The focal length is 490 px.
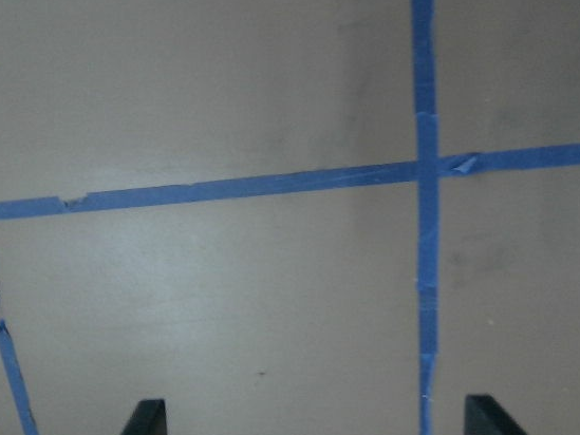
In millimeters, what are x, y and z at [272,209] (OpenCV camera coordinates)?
(-11, -5, 305)

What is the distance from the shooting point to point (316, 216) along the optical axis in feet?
1.002

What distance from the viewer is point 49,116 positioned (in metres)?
0.296

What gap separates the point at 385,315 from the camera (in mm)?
320

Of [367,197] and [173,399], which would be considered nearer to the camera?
[367,197]

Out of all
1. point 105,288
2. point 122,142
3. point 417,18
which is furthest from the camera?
point 105,288

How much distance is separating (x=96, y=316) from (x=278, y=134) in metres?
0.174

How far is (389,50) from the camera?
0.920 feet

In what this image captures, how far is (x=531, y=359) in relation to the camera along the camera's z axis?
324 mm

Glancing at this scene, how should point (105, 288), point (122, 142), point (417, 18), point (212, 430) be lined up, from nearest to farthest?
point (417, 18) → point (122, 142) → point (105, 288) → point (212, 430)

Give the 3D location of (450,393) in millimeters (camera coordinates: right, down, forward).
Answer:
(109, 120, 333)

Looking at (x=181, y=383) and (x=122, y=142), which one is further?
(x=181, y=383)

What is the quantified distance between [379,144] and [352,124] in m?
0.020

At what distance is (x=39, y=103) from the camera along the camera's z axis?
295 mm

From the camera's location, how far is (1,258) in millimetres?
320

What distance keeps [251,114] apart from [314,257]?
0.316 ft

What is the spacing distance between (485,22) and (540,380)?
230 millimetres

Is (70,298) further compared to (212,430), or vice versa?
(212,430)

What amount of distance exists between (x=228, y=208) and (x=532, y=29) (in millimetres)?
200

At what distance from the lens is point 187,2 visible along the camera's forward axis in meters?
0.278

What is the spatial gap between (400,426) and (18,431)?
28.1 centimetres

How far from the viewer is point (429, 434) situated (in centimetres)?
34.2

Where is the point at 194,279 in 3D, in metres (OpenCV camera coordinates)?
(-0.062, 0.040, 0.318)
